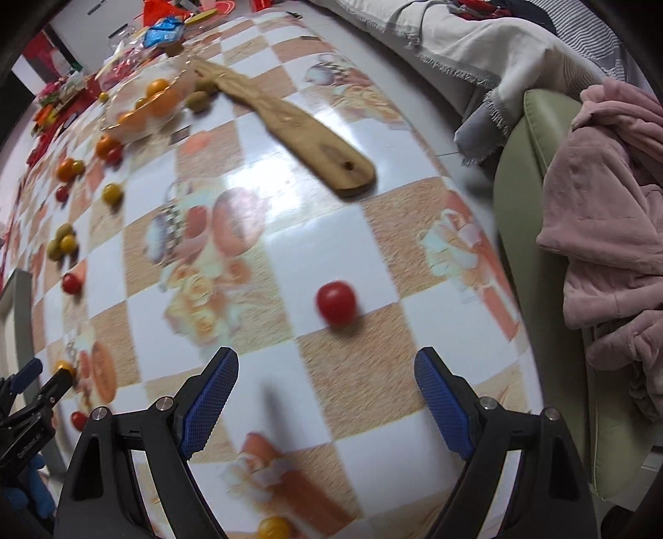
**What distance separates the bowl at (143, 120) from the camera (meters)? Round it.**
0.16 m.

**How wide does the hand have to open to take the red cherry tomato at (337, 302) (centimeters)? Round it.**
About 2 cm across.

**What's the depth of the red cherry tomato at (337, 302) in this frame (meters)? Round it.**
That's 0.13 m.

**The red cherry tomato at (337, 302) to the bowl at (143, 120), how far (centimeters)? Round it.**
Roughly 25 cm.

